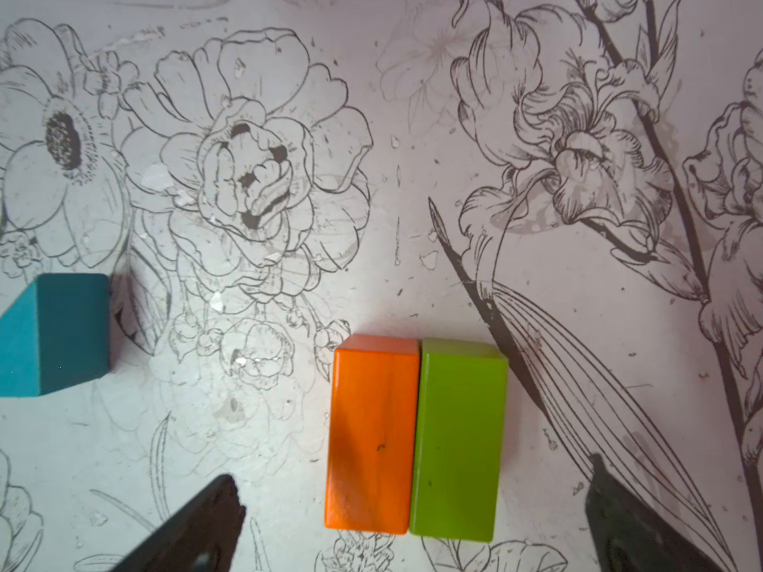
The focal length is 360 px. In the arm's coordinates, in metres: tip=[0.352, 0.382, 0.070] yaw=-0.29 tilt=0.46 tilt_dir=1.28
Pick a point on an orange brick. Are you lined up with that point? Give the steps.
Orange brick: pixel (371, 430)
Spot straight below the gripper: (413, 447)
Error right in the picture ≈ -0.014 m
Error up in the picture ≈ 0.005 m
Picture right, in the arm's axes = (cos(yaw), sin(yaw)) = (cos(-0.29), sin(-0.29)) = (0.958, -0.286)
Picture up, in the arm's axes = (-sin(yaw), cos(yaw)) = (0.286, 0.958)
Move = error right · picture right + error up · picture up = -0.014 · (0.958, -0.286) + 0.005 · (0.286, 0.958) = (-0.012, 0.009) m
Goal = tip + move = (0.352, 0.382) + (-0.012, 0.009) = (0.340, 0.391) m
Distance to move = √((-0.012)² + 0.009²) = 0.015 m
Lined up (within 0.02 m)? 0.015 < 0.02, so yes
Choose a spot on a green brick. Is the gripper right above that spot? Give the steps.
Green brick: pixel (458, 438)
Spot straight below the gripper: (413, 447)
Error right in the picture ≈ 0.016 m
Error up in the picture ≈ 0.003 m
Picture right, in the arm's axes = (cos(yaw), sin(yaw)) = (cos(-0.29), sin(-0.29)) = (0.958, -0.286)
Picture up, in the arm's axes = (-sin(yaw), cos(yaw)) = (0.286, 0.958)
Move = error right · picture right + error up · picture up = 0.016 · (0.958, -0.286) + 0.003 · (0.286, 0.958) = (0.016, -0.002) m
Goal = tip + move = (0.352, 0.382) + (0.016, -0.002) = (0.368, 0.380) m
Distance to move = √(0.016² + (-0.002)²) = 0.016 m
Lined up (within 0.02 m)? 0.016 < 0.02, so yes
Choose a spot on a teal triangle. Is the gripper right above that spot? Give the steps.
Teal triangle: pixel (32, 338)
Spot straight below the gripper: (413, 447)
Error right in the picture ≈ -0.133 m
Error up in the picture ≈ 0.033 m
Picture right, in the arm's axes = (cos(yaw), sin(yaw)) = (cos(-0.29), sin(-0.29)) = (0.958, -0.286)
Picture up, in the arm's axes = (-sin(yaw), cos(yaw)) = (0.286, 0.958)
Move = error right · picture right + error up · picture up = -0.133 · (0.958, -0.286) + 0.033 · (0.286, 0.958) = (-0.118, 0.070) m
Goal = tip + move = (0.352, 0.382) + (-0.118, 0.070) = (0.234, 0.452) m
Distance to move = √((-0.118)² + 0.070²) = 0.137 m
Lined up (within 0.02 m)? 0.137 ≥ 0.02, so no
